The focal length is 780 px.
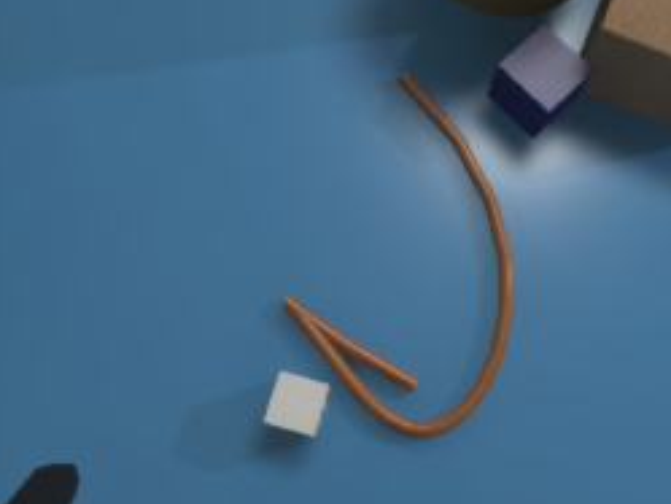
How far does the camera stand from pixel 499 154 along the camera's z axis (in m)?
0.341

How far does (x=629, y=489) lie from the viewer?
0.304m

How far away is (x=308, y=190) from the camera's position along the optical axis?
1.111 feet

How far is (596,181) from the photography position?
33.7 centimetres

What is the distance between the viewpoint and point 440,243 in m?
0.331

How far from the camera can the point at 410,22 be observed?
35.9 centimetres

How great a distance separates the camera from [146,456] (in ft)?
1.024

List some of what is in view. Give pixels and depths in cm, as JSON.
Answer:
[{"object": "block", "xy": [540, 82], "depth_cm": 31.8}, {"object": "cube", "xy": [297, 405], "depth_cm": 29.7}]

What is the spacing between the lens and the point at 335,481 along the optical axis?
308 mm

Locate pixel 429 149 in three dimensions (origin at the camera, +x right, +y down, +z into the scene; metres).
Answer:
(0.042, -0.046, 0.343)
